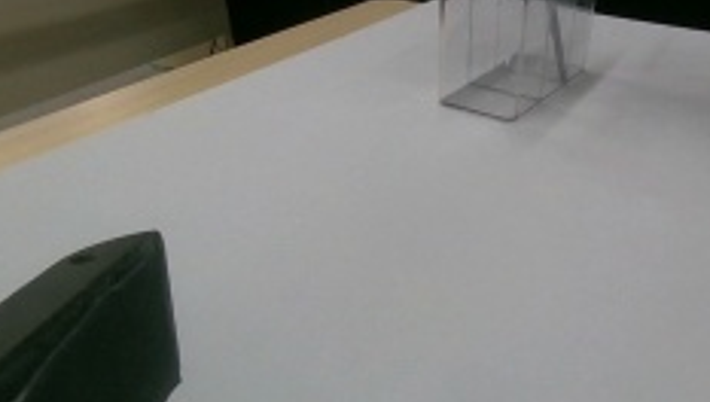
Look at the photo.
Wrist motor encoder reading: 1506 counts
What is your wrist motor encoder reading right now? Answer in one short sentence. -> My wrist motor encoder reads 1506 counts.
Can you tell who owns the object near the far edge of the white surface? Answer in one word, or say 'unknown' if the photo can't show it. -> Unknown
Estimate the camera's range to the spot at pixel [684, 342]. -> 24.4 centimeters
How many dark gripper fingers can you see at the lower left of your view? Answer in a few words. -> Just one
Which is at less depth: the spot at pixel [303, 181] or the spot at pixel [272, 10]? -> The spot at pixel [303, 181]
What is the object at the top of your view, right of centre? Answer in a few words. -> A clear plastic container
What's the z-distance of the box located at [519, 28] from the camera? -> 39.2 centimeters
